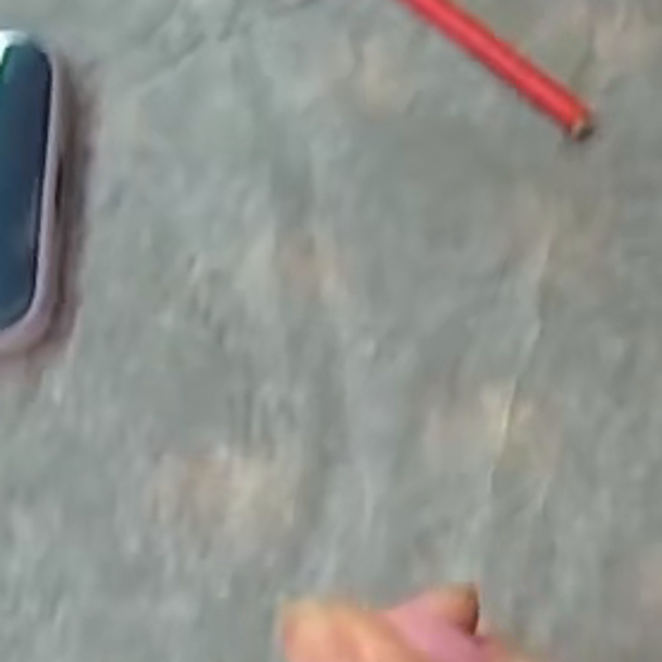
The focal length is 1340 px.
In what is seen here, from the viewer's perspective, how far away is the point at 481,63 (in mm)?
310

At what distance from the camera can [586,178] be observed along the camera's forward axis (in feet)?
0.987

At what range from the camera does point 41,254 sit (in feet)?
0.978

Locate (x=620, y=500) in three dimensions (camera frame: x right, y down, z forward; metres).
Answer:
(0.061, 0.036, 0.277)

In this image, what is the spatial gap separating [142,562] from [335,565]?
0.133 ft

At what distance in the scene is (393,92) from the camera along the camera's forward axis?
0.312 meters

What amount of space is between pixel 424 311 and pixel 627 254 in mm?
47

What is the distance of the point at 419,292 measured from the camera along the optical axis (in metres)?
0.295

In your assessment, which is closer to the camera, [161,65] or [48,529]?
[48,529]

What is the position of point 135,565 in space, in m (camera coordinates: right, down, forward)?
(-0.041, 0.049, 0.281)

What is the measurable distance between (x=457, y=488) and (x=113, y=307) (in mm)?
86

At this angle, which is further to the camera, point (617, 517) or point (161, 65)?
point (161, 65)

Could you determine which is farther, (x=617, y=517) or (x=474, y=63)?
(x=474, y=63)

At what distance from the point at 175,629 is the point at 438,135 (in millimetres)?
125

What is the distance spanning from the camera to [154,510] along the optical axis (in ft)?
0.936

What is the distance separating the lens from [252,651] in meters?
0.273

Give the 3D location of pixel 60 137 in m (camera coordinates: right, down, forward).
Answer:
(-0.061, -0.043, 0.307)

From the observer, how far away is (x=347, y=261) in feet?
0.981

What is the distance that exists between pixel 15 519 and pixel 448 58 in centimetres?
14.2

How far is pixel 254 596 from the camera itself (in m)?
0.277

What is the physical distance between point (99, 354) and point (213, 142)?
0.056 metres
